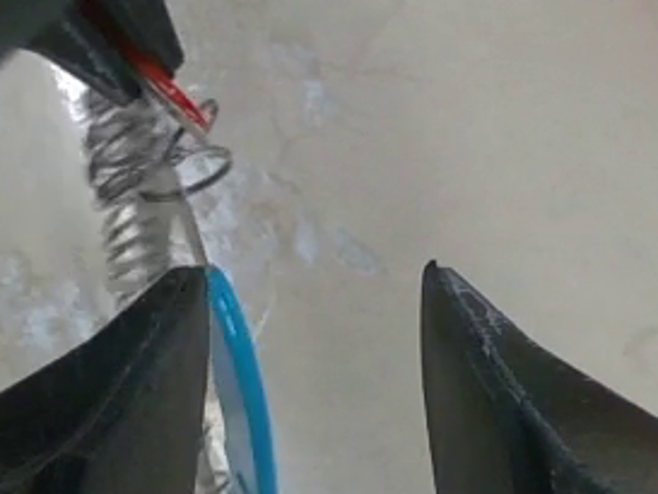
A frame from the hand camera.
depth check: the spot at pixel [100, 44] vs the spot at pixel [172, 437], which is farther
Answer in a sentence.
I think the spot at pixel [100, 44].
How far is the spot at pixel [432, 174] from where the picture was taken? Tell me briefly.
Approximately 45.2 cm.
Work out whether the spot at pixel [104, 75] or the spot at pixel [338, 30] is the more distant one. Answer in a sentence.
I'd go with the spot at pixel [338, 30].
